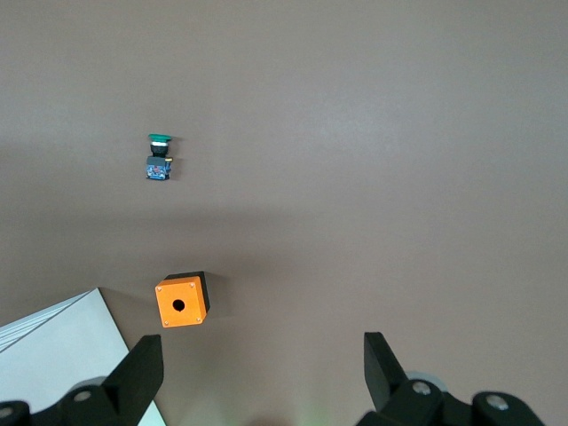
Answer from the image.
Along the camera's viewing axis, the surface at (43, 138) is 62 centimeters out.
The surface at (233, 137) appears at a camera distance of 62 centimeters.
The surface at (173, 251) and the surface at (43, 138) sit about 31 centimeters from each other.
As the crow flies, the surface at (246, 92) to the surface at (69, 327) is 49 centimeters.
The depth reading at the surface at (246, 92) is 60 centimeters.
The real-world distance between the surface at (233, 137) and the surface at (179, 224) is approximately 19 centimeters.
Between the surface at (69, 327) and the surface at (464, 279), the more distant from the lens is the surface at (464, 279).
